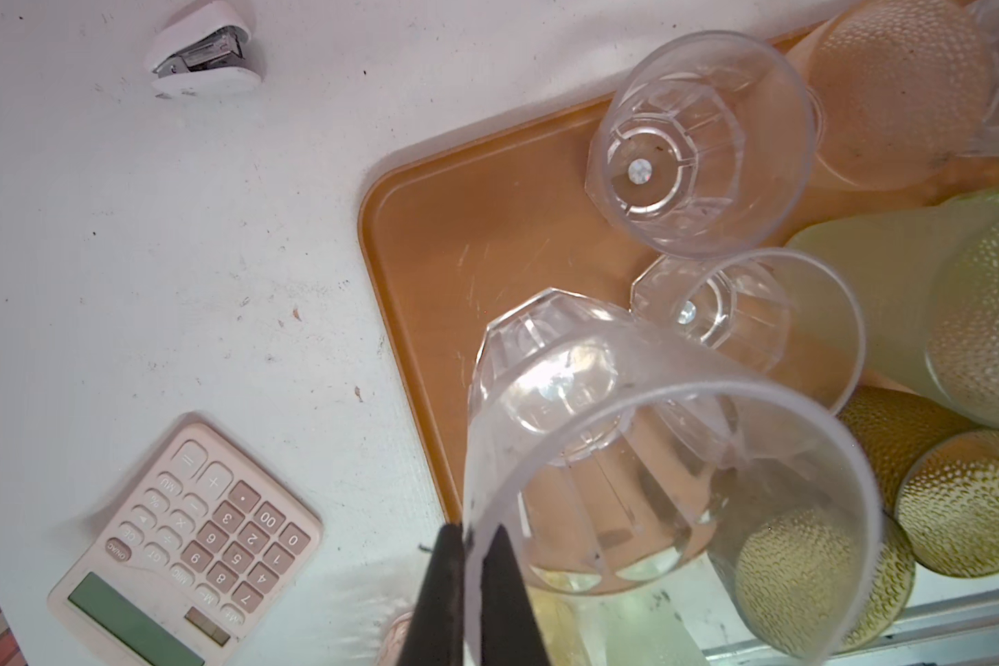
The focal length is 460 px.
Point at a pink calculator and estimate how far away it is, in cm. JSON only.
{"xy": [210, 539], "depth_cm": 31.2}
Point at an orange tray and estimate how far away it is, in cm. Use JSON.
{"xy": [485, 227], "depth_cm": 28.3}
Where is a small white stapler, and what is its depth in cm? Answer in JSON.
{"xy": [196, 61], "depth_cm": 26.1}
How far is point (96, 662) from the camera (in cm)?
35.9
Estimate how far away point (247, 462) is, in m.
0.313
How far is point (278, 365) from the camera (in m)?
0.310
